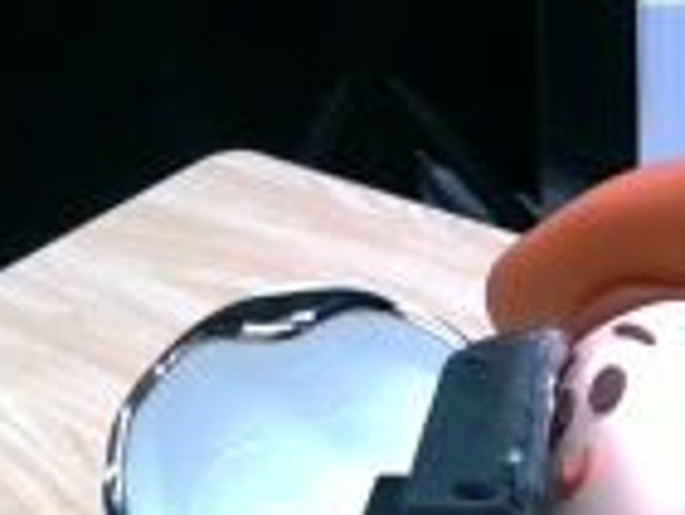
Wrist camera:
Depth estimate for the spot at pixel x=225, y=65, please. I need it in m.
1.40 meters
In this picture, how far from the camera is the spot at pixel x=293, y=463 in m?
0.38 meters
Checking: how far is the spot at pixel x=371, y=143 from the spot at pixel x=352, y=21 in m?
0.18 meters
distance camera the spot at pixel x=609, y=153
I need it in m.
1.64 meters
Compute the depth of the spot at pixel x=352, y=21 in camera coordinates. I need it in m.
1.51 meters
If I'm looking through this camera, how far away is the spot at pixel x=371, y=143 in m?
1.59 meters
